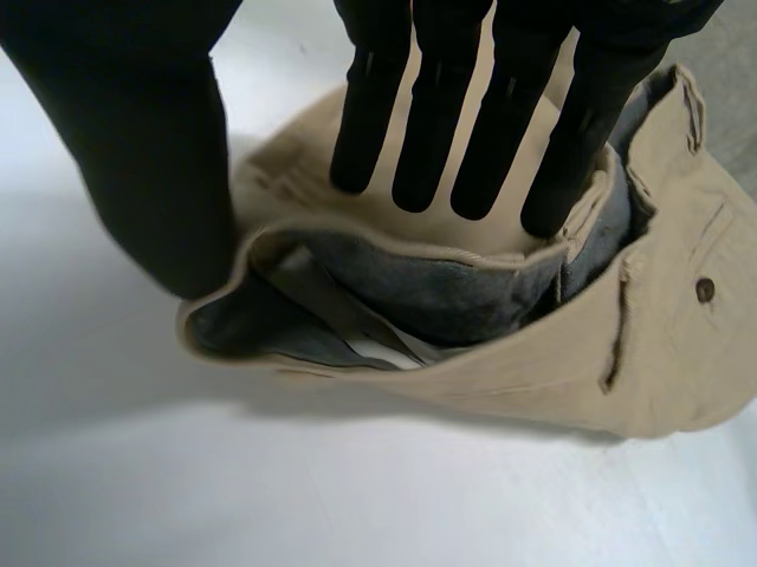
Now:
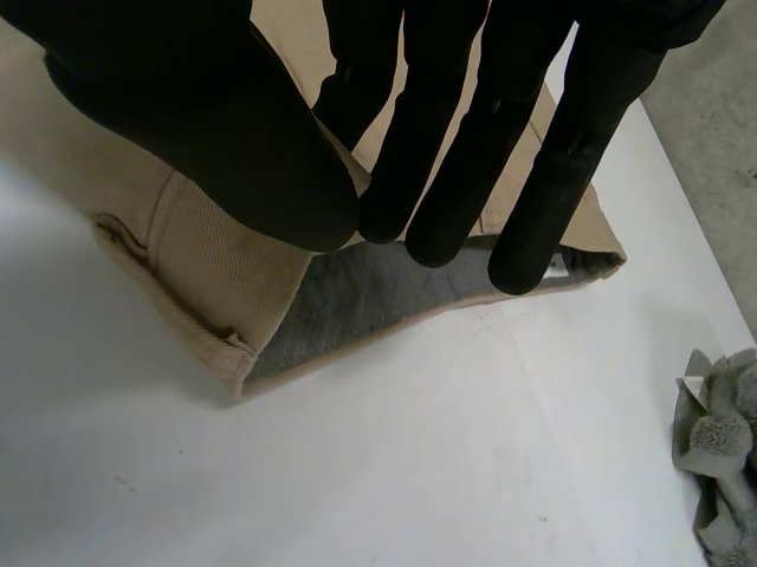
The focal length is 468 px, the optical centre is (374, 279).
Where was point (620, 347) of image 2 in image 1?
[720, 469]
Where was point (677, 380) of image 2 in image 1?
out of view
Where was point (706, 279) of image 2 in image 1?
out of view
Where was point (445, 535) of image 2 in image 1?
out of view
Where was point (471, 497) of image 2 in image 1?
out of view
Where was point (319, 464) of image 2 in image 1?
out of view
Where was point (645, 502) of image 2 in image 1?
out of view
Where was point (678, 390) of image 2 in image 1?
out of view
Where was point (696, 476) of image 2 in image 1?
out of view
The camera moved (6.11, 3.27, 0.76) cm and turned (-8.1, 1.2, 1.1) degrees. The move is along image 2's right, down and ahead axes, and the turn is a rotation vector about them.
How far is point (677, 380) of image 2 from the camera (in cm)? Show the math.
Same point in image 1: out of view, so can't triangulate
Depth ≈ 39.1 cm
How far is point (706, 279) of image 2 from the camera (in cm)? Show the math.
Same point in image 1: out of view, so can't triangulate
Depth ≈ 57.0 cm
